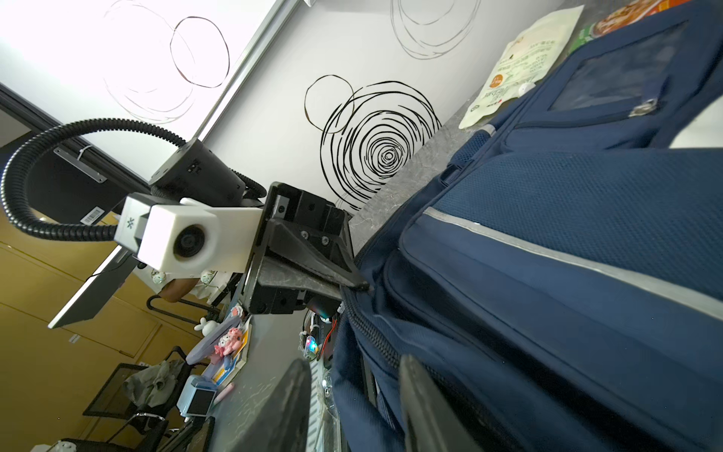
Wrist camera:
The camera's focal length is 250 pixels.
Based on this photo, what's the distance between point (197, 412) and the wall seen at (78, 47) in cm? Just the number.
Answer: 77.0
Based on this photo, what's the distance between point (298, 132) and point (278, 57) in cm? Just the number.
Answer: 15.0
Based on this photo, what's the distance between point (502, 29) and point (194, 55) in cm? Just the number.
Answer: 67.7
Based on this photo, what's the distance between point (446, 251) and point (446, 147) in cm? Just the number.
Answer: 38.1
